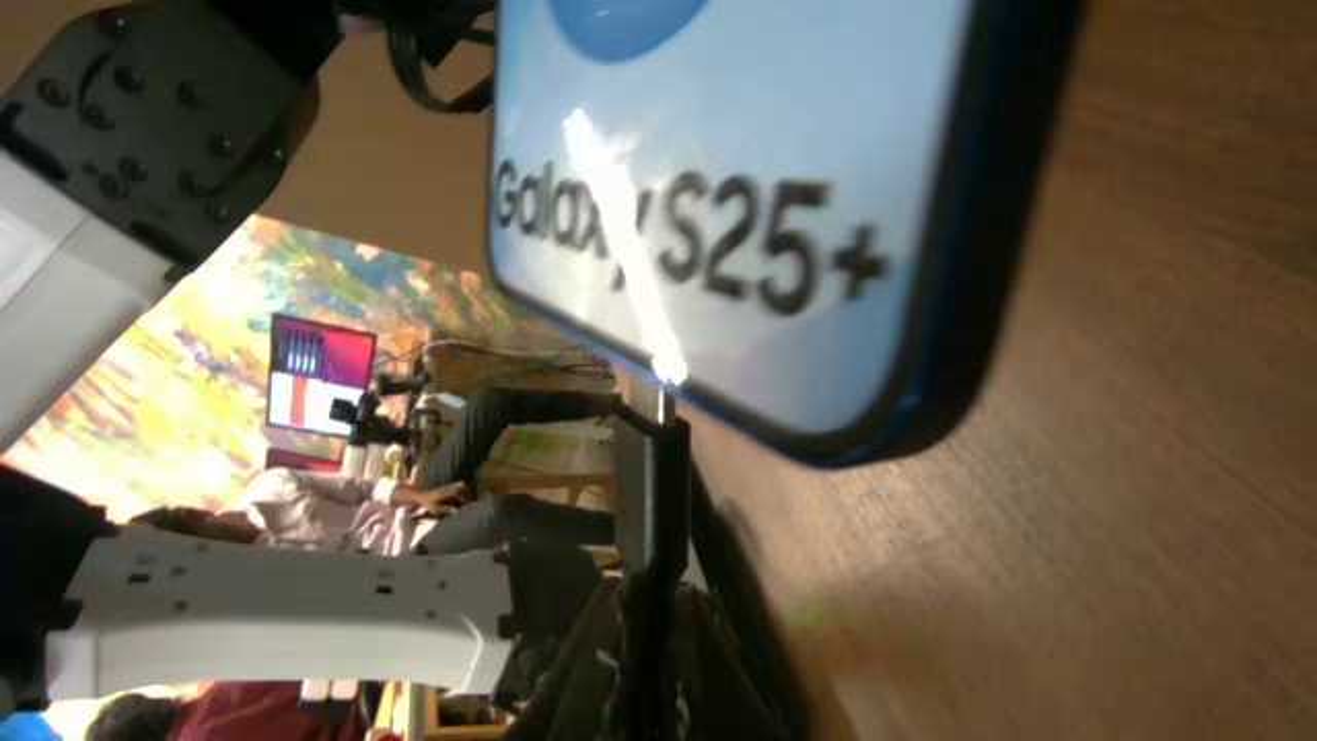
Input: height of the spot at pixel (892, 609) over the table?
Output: Around 0.0 inches
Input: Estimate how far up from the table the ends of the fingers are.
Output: Around 8.9 inches
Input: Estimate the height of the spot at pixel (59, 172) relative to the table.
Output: Around 13.7 inches
